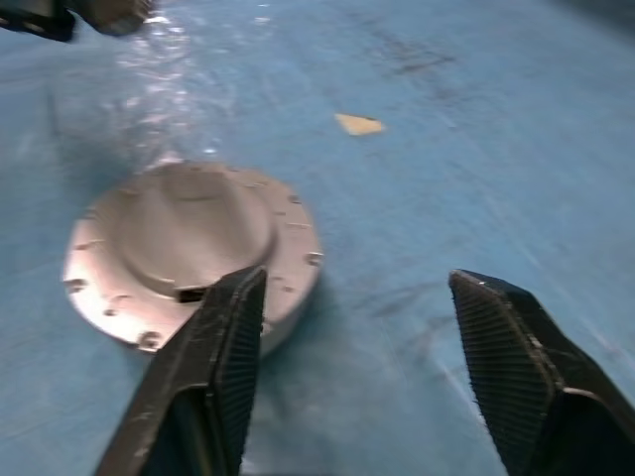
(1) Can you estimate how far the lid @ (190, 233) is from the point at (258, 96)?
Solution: About 0.16 m apart.
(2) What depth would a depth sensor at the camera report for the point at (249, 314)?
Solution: Roughly 0.08 m.
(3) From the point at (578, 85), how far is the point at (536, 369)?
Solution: 0.29 m
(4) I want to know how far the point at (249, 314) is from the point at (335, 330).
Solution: Close to 0.10 m.
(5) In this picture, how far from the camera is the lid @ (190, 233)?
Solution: Roughly 0.15 m from the viewpoint.
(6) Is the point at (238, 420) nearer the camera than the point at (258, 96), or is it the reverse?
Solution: The point at (238, 420) is closer to the camera.
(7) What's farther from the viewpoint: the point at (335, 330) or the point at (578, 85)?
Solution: The point at (578, 85) is the farther one.
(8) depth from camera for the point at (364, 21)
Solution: Roughly 0.34 m from the viewpoint.
